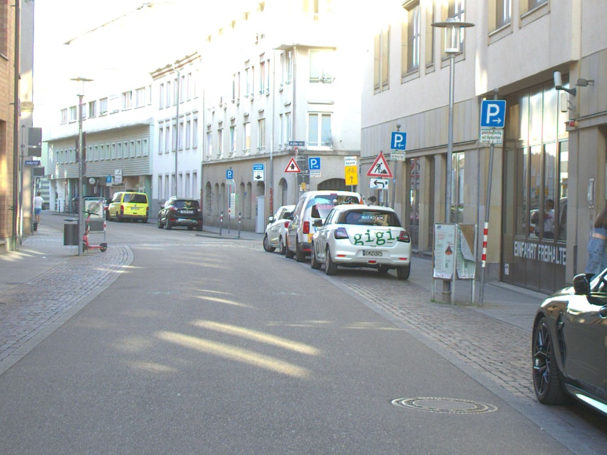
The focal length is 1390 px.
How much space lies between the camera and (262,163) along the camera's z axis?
219ft

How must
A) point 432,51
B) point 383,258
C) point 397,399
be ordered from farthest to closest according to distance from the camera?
point 432,51
point 383,258
point 397,399

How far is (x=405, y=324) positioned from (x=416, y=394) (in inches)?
240

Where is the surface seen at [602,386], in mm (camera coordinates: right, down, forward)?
(2195, 1160, 10265)

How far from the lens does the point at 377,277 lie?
26.8m

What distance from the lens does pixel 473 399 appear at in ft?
34.7

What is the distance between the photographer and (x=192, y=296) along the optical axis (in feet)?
66.5

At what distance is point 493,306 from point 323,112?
38529 millimetres

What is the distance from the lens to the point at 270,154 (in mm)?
65062

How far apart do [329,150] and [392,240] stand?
18.6 m

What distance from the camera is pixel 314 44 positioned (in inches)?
2280

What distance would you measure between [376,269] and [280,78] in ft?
113

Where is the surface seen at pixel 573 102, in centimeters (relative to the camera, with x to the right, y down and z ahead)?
(444, -205, 2299)

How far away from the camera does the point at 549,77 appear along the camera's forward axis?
27.5 metres

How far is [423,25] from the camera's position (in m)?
39.9

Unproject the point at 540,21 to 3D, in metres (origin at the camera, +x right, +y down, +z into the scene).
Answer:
(4.47, -3.86, 26.33)

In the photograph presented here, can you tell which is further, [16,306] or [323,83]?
[323,83]

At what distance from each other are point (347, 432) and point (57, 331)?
278 inches

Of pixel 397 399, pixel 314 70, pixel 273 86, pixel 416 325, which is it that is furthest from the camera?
pixel 273 86

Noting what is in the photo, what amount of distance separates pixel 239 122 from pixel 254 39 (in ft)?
18.5

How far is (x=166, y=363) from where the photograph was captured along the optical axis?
12.1 m

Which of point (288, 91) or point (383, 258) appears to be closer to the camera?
point (383, 258)

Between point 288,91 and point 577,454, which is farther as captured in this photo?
point 288,91
